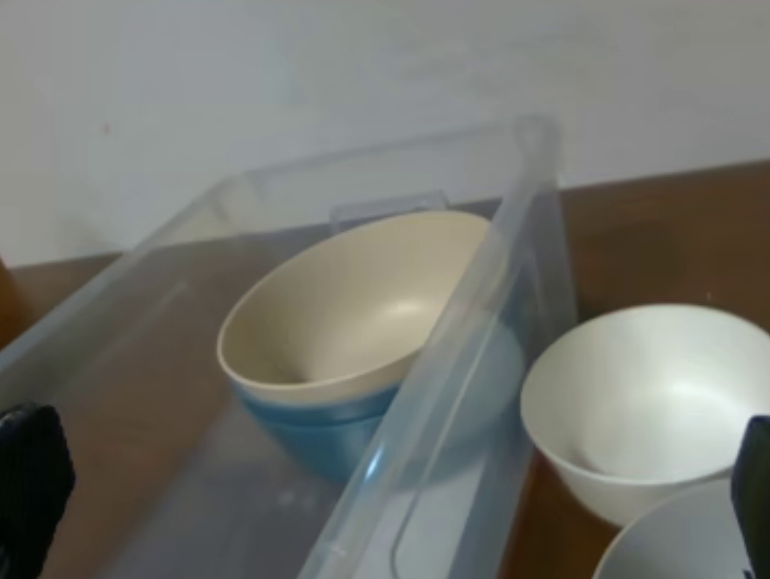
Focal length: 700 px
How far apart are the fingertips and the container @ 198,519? 361 millimeters
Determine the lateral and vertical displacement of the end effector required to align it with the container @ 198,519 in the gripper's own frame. left: 114 millimeters, down: 260 millimeters
